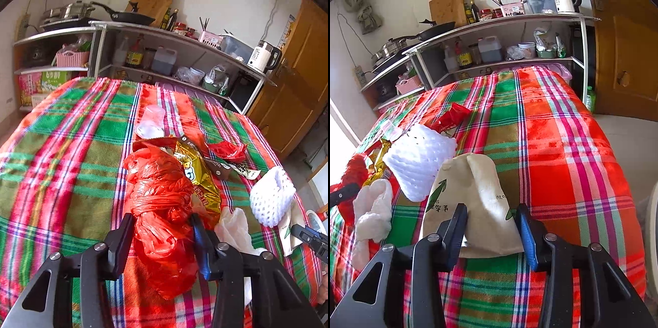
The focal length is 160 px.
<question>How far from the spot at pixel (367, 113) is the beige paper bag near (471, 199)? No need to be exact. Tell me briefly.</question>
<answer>Roughly 158 centimeters in a straight line.</answer>
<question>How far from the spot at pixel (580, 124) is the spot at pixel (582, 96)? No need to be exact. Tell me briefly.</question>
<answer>Roughly 98 centimeters in a straight line.</answer>
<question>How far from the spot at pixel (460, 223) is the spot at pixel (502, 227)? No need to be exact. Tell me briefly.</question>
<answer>Roughly 3 centimeters in a straight line.</answer>
